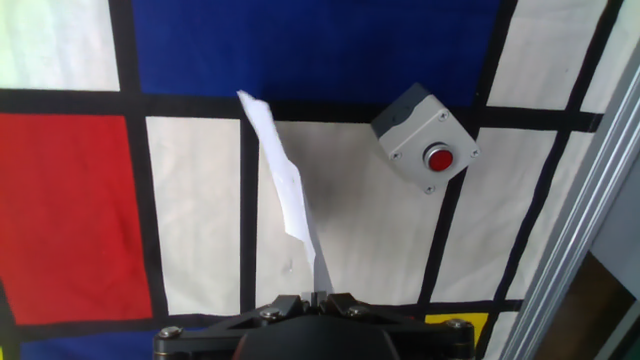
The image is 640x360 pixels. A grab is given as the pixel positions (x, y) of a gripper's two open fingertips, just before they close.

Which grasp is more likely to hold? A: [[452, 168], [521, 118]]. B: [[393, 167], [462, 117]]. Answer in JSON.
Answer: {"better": "B", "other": "slips"}

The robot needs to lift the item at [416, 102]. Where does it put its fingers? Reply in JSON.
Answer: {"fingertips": [[398, 174], [465, 118]]}

